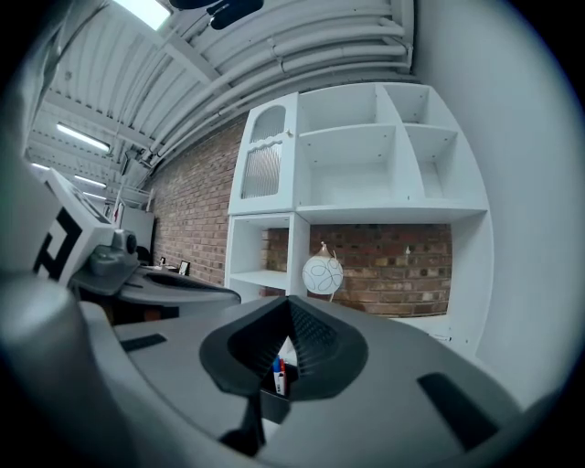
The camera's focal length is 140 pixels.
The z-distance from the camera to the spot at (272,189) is 49cm.
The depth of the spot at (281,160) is 49cm.
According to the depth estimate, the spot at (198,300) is 9cm from the camera.
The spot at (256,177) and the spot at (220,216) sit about 67cm from each other.
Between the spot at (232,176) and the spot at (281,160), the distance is 75cm.
